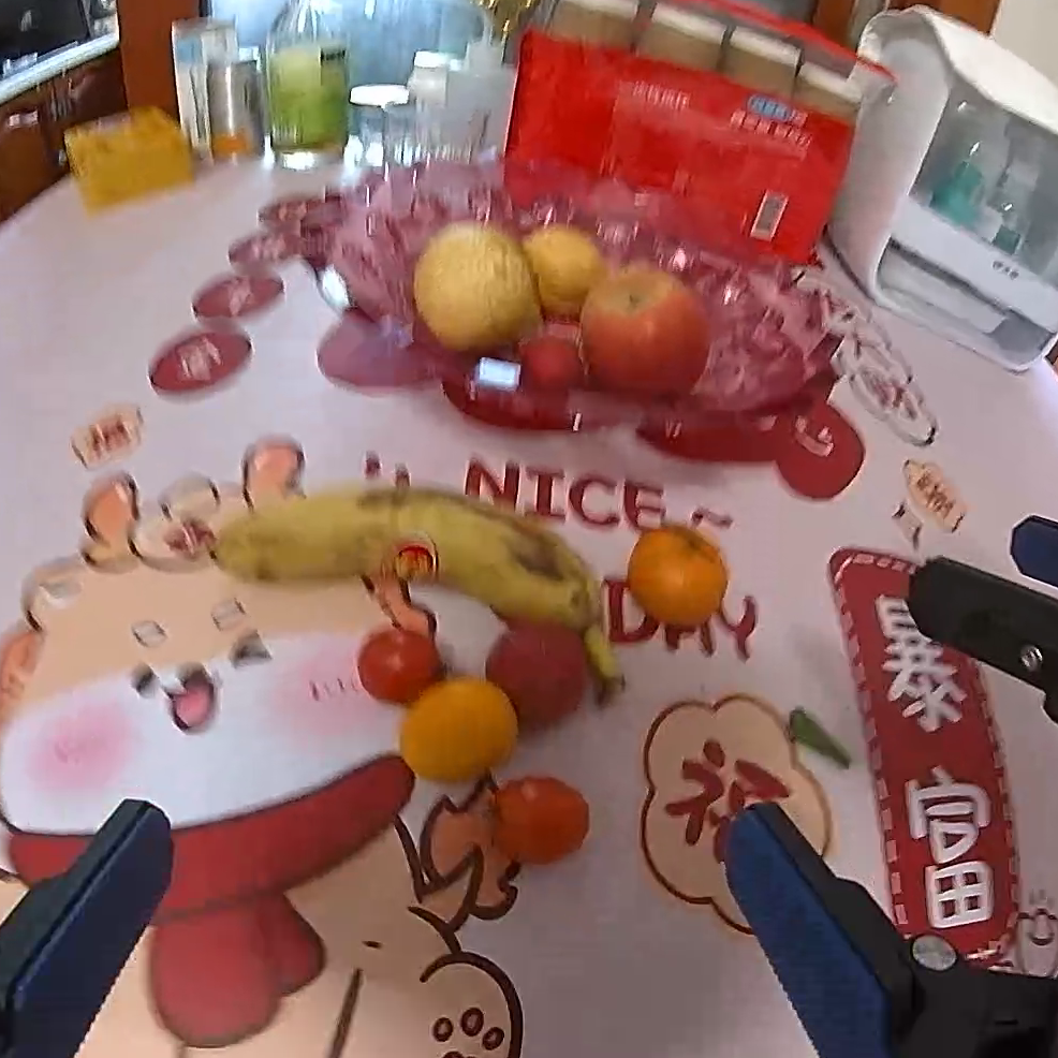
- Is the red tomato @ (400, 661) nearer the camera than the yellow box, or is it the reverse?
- the red tomato
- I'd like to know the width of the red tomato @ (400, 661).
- 0.027 meters
